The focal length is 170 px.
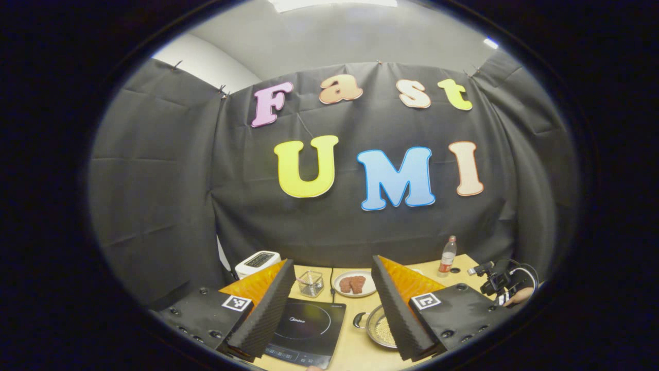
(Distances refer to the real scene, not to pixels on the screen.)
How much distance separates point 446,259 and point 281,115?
1.213 meters

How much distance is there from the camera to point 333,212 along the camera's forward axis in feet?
2.636

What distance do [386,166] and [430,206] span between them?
0.321m

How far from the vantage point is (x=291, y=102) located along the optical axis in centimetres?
86.6

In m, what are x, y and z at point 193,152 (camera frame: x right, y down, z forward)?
(-0.893, -0.261, 0.784)

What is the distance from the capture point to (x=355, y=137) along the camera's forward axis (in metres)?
0.787

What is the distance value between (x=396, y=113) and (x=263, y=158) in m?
0.792

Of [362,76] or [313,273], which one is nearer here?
[313,273]

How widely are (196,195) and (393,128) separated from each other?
4.057 feet

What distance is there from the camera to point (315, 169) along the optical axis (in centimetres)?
82.8

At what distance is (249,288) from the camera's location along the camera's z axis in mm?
87

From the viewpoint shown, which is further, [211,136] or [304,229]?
[211,136]

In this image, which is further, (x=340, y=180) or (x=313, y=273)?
(x=340, y=180)

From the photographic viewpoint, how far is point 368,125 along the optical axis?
0.773 metres

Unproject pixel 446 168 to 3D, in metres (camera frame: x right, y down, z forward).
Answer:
(0.597, -0.114, 0.685)

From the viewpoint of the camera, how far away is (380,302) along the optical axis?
0.469 metres

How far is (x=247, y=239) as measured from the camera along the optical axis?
2.974ft
